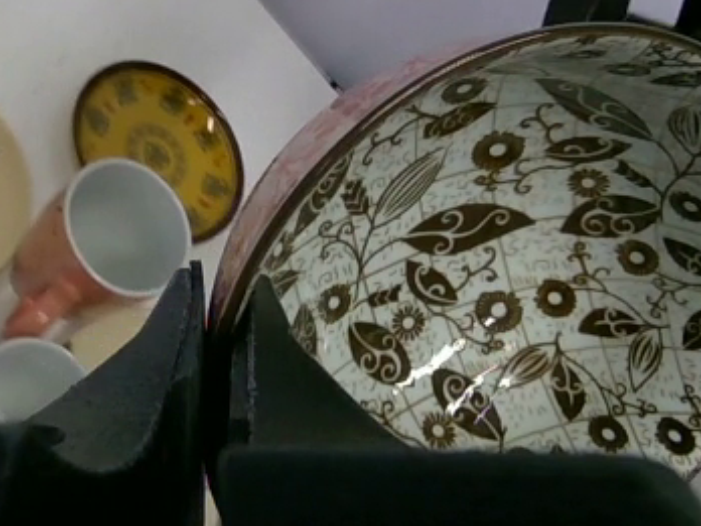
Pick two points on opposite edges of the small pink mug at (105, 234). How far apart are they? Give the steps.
True size ~ 10.8 cm
Edge pixels: (13, 266), (183, 209)
Size in the image = sqrt((183 - 13)**2 + (266 - 209)**2) = 179 px
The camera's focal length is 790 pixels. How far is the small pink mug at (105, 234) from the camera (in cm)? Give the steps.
Depth = focal length * true size / size in the image = 790 * 10.8 / 179 = 47.7 cm
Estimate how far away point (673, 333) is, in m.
0.170
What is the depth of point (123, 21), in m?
0.647
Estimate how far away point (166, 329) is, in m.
0.110
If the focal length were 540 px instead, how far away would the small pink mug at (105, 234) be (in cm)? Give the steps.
Depth = focal length * true size / size in the image = 540 * 10.8 / 179 = 32.6 cm
